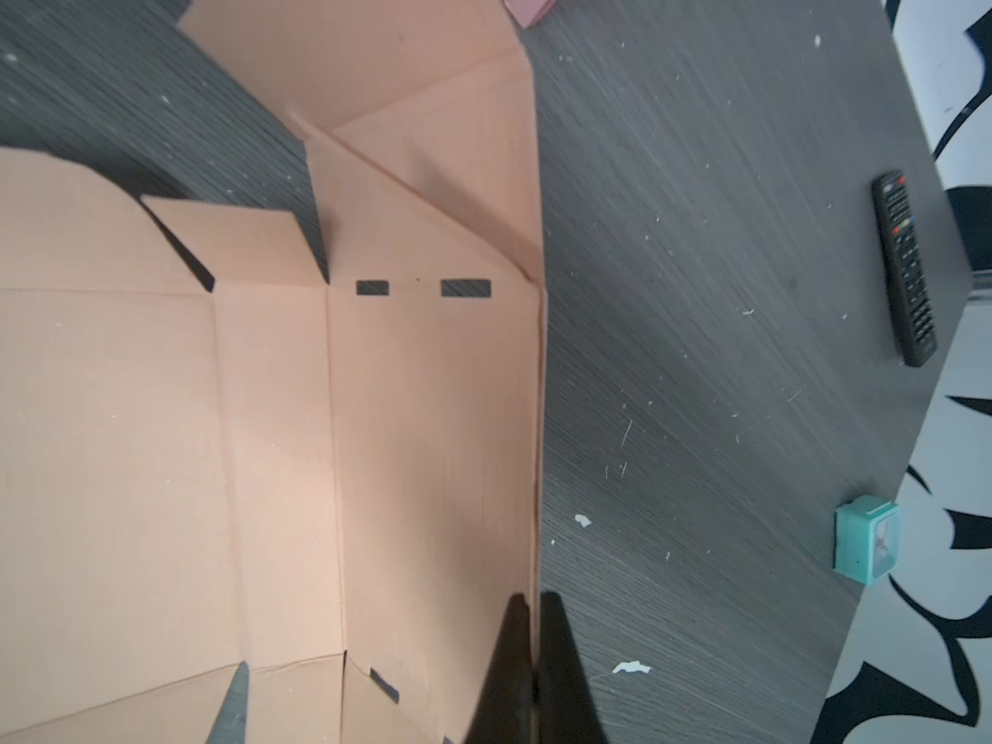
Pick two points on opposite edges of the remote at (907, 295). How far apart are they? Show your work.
Real size ≈ 17.6 cm
Endpoints: (885, 173), (921, 365)
Size in the image = √((921 - 885)² + (365 - 173)²) = 195 px
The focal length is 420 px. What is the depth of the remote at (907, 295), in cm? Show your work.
Depth = focal length × real size / size in the image = 420 × 17.6 / 195 = 37.9 cm
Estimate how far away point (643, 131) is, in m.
0.249
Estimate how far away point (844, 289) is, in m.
0.372
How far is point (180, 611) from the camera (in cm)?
15.3
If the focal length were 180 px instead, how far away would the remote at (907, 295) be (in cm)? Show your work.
Depth = focal length × real size / size in the image = 180 × 17.6 / 195 = 16.2 cm
